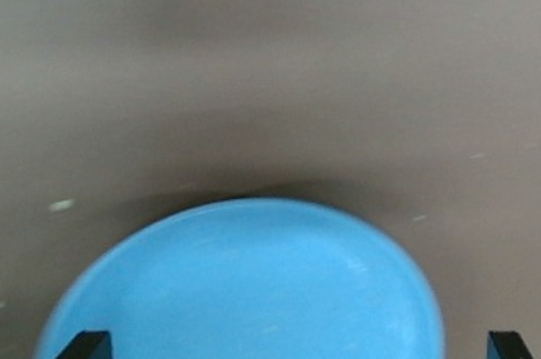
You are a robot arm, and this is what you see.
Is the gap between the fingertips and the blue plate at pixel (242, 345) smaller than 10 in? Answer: Yes.
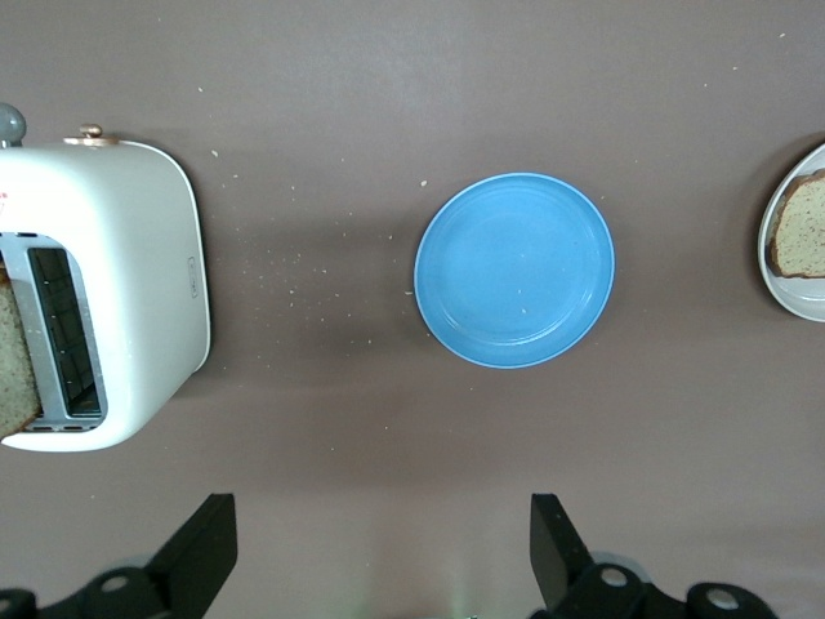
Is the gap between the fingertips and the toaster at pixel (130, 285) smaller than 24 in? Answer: Yes.
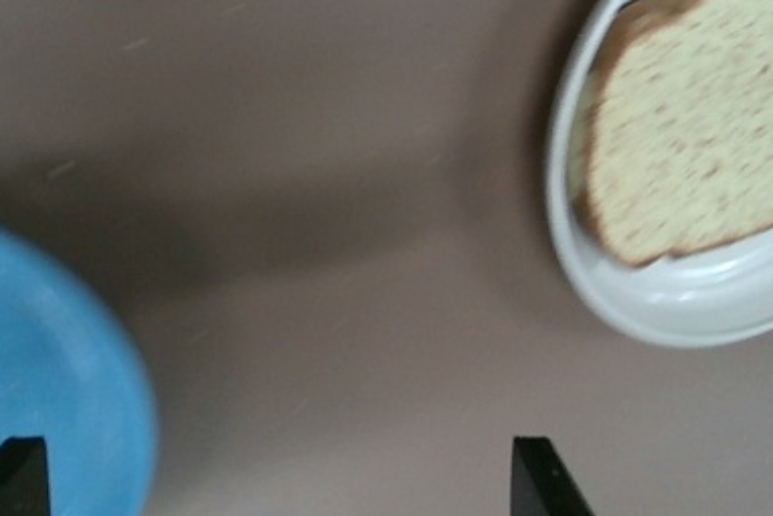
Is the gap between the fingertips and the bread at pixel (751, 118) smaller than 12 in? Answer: Yes.
